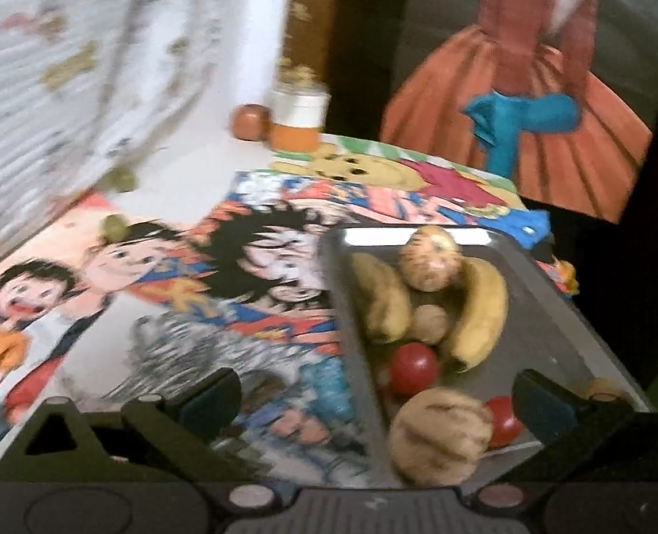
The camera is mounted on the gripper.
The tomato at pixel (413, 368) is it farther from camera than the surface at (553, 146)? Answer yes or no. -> no
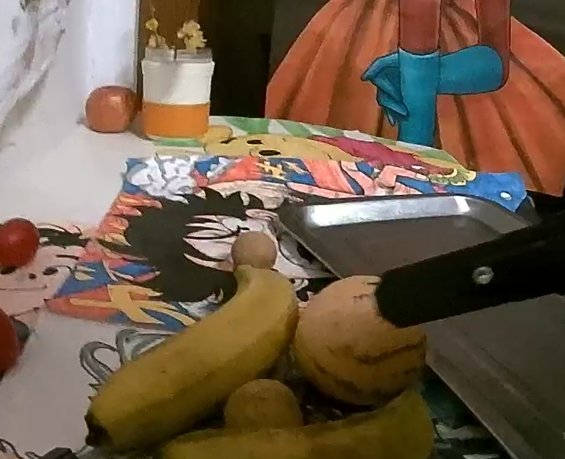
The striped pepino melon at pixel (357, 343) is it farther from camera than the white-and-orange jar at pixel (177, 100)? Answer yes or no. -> no
